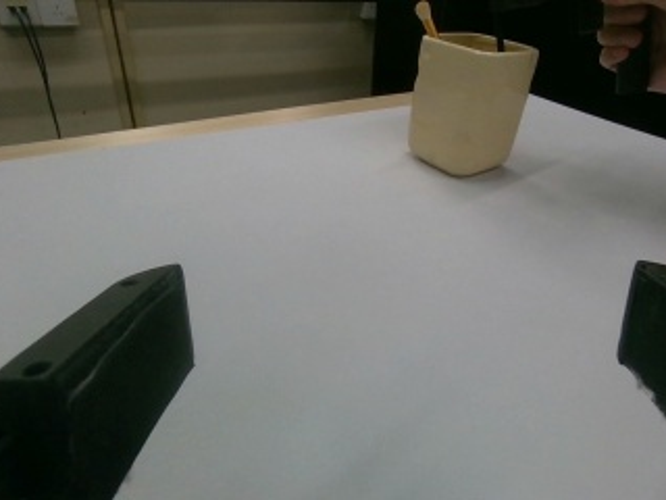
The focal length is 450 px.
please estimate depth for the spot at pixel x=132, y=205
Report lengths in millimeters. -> Roughly 335mm
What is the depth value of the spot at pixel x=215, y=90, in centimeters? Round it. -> Roughly 157cm
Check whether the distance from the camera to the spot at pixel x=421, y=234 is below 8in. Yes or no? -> No
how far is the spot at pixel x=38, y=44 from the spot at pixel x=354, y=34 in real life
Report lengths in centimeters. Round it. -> Roughly 106cm
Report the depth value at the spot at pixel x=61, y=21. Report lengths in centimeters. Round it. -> Roughly 122cm
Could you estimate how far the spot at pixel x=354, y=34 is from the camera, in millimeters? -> Roughly 1769mm
